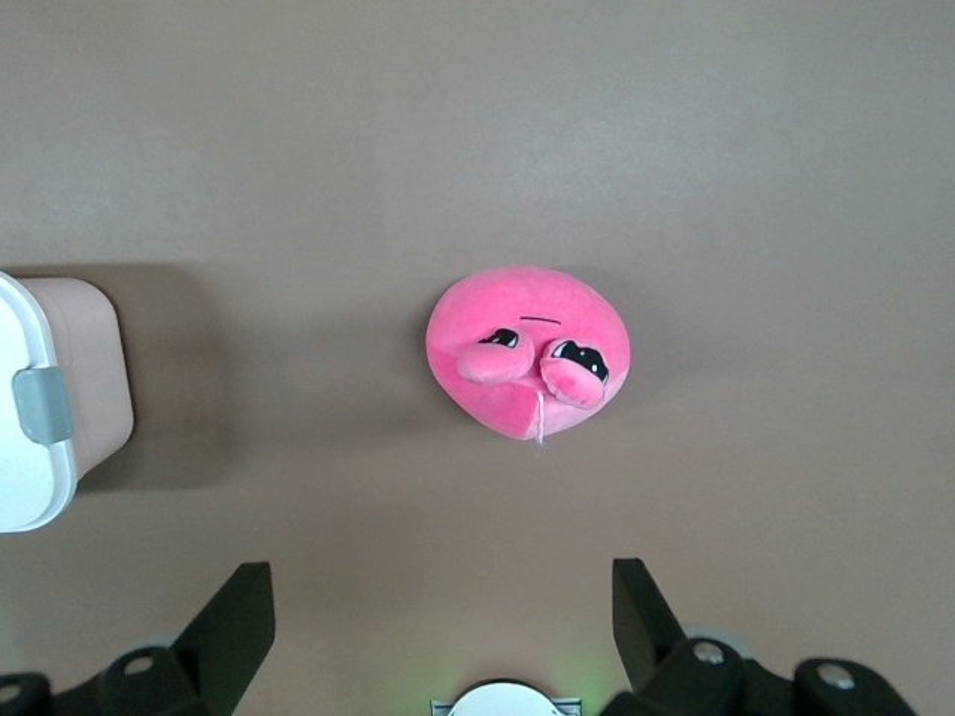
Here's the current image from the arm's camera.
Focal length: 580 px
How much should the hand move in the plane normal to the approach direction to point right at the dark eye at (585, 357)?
It's 9.4 cm right and 2.9 cm up.

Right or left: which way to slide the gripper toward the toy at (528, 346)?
Right, as far as I can tell.

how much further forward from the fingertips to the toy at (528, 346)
About 28.6 cm, forward only.

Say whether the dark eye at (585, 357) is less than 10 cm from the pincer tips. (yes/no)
no

